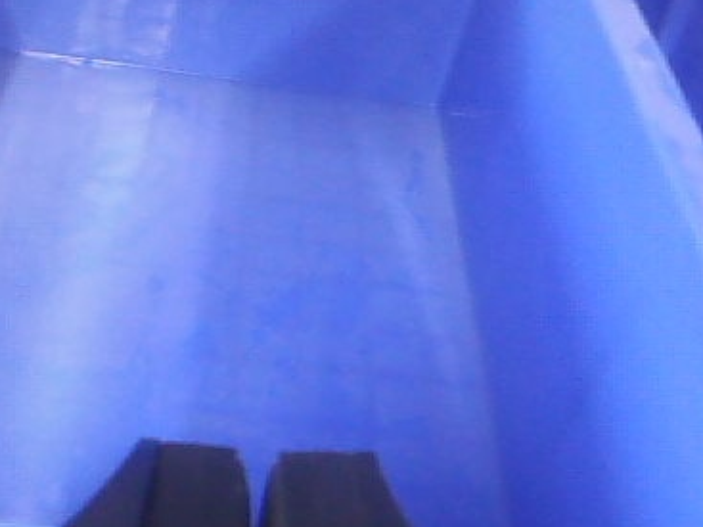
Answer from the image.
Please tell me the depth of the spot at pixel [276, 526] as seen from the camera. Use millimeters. ~95 millimeters
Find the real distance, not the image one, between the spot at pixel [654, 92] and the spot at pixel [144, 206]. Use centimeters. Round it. ~27 centimeters
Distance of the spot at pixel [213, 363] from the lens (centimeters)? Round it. ~44 centimeters
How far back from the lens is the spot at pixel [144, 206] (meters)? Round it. ~0.51 meters
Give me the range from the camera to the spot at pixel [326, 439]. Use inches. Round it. ~17 inches
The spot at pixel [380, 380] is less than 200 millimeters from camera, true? no
